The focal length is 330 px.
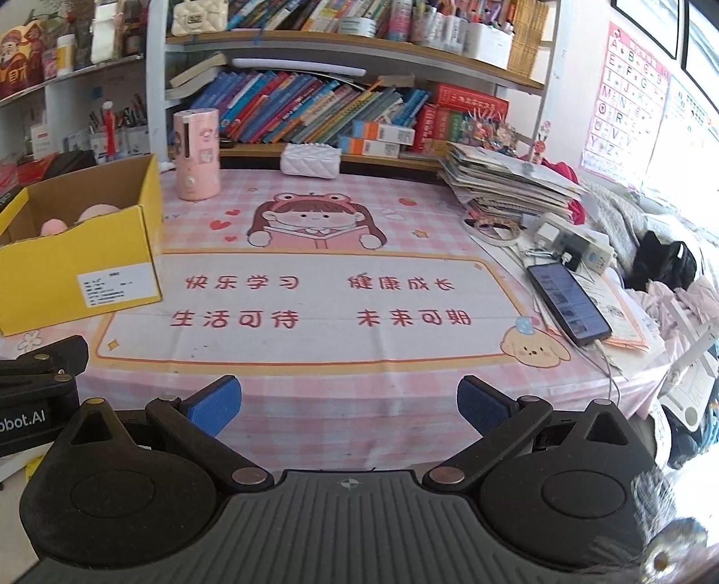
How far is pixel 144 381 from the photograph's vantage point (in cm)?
25.4

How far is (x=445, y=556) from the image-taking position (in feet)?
0.12

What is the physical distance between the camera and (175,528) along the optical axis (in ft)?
0.13

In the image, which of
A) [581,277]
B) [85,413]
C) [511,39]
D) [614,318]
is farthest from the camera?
[511,39]

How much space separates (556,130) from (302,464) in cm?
128.3

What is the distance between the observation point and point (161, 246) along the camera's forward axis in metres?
0.42

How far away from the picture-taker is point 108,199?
39.3cm

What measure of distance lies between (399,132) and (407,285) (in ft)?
1.58

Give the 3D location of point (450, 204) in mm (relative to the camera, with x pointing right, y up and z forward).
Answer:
(217, 200, 668)

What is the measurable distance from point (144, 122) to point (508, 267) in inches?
38.58

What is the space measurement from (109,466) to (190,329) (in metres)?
0.28

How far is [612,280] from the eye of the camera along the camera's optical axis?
488 mm

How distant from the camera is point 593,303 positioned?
39.1 centimetres

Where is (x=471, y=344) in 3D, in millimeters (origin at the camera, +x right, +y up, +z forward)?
(134, -49, 344)

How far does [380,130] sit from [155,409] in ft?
2.52

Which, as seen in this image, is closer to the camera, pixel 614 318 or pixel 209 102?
pixel 614 318

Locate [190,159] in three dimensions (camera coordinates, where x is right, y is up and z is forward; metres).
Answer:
(-0.270, 0.239, 0.497)

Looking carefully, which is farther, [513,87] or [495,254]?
[513,87]

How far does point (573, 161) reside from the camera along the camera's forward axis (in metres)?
1.02

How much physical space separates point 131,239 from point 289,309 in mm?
182

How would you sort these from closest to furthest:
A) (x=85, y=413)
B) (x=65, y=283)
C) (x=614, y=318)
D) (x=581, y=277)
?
(x=85, y=413), (x=65, y=283), (x=614, y=318), (x=581, y=277)

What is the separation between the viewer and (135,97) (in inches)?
27.64

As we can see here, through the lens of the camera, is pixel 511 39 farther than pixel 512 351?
Yes
